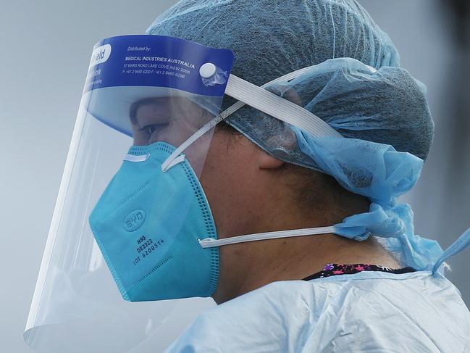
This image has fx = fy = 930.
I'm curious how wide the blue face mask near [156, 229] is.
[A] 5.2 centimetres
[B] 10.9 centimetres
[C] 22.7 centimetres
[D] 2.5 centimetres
[B] 10.9 centimetres
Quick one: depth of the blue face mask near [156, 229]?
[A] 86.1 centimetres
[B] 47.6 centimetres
[A] 86.1 centimetres
